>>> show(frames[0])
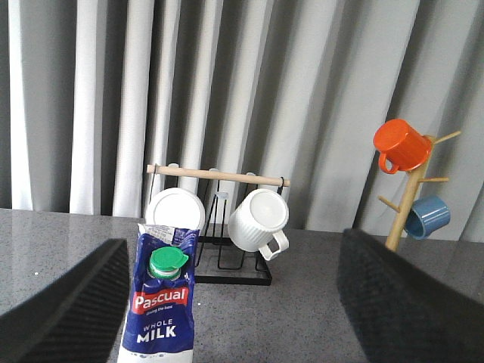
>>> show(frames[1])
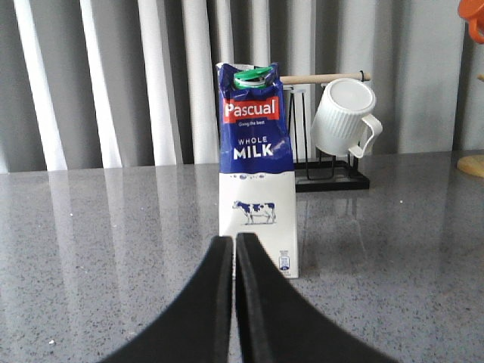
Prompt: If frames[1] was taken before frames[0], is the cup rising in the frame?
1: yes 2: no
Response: 2: no

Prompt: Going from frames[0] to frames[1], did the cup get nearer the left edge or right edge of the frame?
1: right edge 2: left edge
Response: 1: right edge

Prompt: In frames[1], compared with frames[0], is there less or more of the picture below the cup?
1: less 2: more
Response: 2: more

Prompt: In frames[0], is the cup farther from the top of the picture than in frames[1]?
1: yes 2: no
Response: 1: yes

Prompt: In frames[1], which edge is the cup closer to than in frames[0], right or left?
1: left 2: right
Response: 2: right

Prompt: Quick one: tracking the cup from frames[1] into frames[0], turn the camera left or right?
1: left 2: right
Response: 1: left

